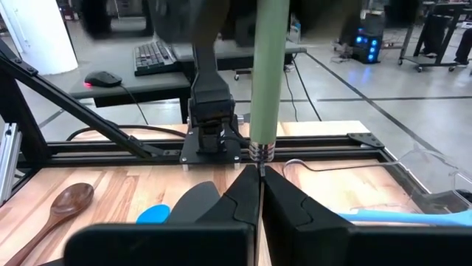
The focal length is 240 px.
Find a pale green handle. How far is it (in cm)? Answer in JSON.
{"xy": [266, 74], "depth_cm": 8.2}
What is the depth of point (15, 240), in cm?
35.8
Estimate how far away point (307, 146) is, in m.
0.557
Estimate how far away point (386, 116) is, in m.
2.639
